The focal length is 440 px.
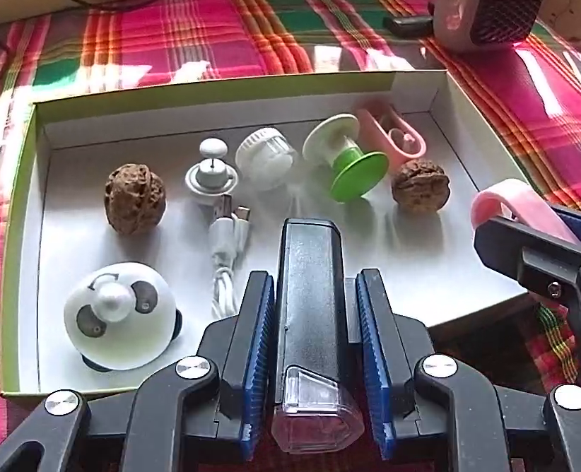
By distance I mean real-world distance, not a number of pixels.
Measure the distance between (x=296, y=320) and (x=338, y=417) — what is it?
26 millimetres

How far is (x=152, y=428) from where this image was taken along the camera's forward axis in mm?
68

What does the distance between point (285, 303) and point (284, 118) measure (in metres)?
0.157

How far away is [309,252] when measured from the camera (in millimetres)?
121

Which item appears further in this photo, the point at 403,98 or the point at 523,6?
the point at 523,6

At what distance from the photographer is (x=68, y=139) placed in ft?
0.696

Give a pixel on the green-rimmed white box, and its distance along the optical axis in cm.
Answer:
(20, 201), 16.4 cm

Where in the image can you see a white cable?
(228, 251)

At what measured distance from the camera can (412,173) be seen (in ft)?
0.678

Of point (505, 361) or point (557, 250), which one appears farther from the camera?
point (505, 361)

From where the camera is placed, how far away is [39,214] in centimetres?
18.8

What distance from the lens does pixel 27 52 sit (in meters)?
0.267

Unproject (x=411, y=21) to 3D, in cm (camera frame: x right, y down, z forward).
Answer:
(10.4, -18.2, 33.1)

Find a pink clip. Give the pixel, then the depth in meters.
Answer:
[394, 131], 0.233 meters

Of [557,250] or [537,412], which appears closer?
[537,412]

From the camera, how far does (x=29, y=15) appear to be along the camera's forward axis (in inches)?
11.53

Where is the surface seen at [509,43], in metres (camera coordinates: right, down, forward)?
(0.193, -0.164, 0.319)

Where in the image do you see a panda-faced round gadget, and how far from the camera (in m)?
(119,314), 0.153 m

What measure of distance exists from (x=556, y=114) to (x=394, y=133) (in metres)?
0.176

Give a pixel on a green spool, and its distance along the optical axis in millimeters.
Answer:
(348,159), 203 millimeters

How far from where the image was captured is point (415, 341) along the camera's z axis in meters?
0.093

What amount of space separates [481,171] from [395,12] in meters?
0.215
